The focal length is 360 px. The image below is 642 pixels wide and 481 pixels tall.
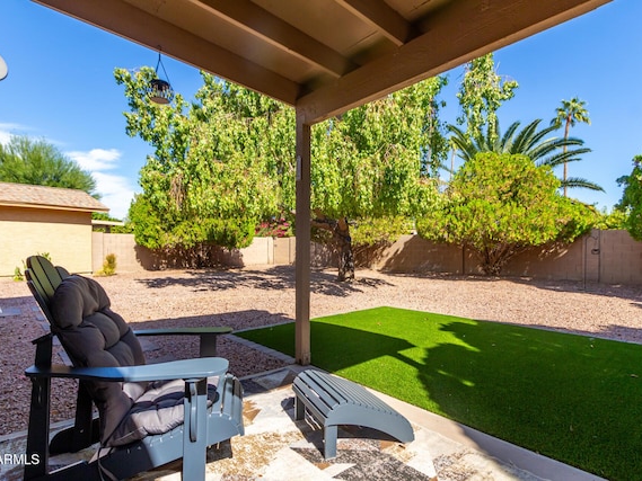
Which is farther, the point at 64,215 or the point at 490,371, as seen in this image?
the point at 64,215

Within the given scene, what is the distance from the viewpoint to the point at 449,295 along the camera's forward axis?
9.10 meters

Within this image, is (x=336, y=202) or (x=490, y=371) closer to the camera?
(x=490, y=371)

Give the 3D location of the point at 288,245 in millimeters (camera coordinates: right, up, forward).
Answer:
(-1793, -249, 19544)

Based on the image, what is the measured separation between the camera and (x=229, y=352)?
177 inches

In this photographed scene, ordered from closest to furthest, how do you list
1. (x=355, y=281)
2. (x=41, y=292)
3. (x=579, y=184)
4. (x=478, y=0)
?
(x=41, y=292)
(x=478, y=0)
(x=355, y=281)
(x=579, y=184)

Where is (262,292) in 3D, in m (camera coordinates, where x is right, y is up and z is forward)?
(-1.60, -1.41, 9.73)

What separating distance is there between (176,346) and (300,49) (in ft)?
13.0

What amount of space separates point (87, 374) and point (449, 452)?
2157mm

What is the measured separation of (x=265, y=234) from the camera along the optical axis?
2143cm

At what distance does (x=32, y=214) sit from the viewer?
12.0 metres

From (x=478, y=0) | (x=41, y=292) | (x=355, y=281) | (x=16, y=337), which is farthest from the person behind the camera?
(x=355, y=281)

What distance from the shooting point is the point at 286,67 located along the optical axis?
349cm

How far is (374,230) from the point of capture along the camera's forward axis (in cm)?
1375

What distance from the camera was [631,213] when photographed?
9.59m

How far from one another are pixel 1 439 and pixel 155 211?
12526mm

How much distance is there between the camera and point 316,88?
3.72m

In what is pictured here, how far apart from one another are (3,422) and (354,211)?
287 inches

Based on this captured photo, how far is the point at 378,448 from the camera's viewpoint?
234 cm

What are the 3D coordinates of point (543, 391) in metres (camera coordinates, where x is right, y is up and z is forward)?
(2.02, -1.37, 3.25)

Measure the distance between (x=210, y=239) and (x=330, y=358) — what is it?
1185 cm

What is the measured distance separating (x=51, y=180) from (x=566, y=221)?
86.9 ft
